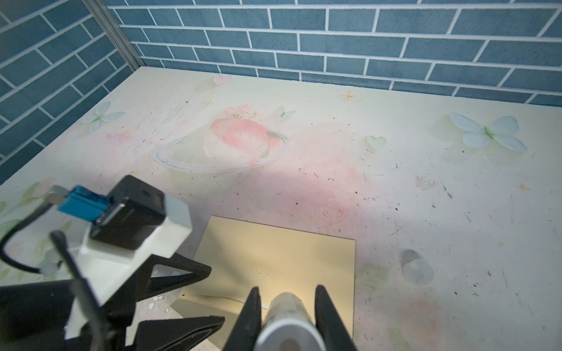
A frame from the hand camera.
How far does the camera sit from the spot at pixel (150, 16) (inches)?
20.8 inches from the camera.

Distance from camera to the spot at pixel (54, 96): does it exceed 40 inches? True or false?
false

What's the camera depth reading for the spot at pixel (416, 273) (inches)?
9.7 inches, roughly.

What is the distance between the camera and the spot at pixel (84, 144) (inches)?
About 18.0 inches from the camera.

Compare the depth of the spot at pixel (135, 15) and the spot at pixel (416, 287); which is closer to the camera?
It's the spot at pixel (416, 287).

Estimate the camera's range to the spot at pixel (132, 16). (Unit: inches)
Roughly 21.5 inches.

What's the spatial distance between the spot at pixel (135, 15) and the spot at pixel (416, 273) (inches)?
Somewhere around 33.0 inches.

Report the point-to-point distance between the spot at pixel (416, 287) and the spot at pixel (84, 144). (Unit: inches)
I'd say 27.3 inches.

